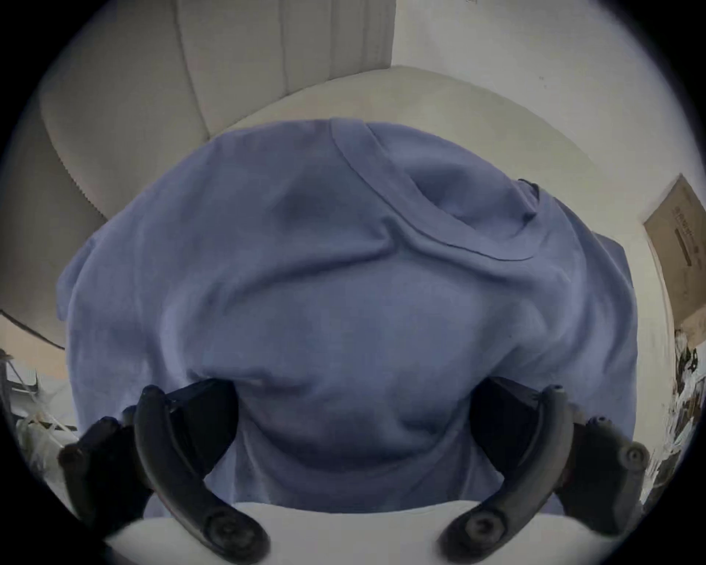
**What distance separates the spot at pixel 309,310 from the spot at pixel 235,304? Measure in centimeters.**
3.2 cm

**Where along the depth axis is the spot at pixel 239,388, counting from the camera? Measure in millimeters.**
73 mm

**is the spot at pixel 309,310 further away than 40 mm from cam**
Yep

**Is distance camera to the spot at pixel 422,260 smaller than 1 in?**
Nope

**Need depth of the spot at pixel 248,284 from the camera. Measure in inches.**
3.1 in

